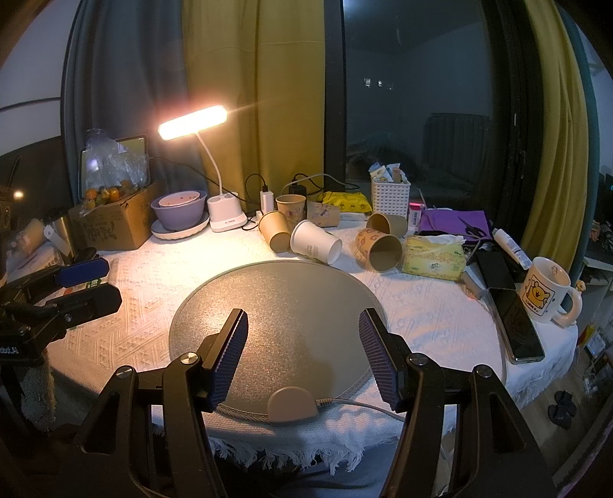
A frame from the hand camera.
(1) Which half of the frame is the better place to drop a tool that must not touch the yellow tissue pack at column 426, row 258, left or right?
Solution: left
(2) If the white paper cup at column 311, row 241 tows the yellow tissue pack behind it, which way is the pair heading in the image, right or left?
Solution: left
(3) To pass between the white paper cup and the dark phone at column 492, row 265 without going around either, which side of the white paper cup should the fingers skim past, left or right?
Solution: right
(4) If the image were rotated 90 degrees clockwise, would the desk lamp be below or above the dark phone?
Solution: above
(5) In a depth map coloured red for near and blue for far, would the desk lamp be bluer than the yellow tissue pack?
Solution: yes
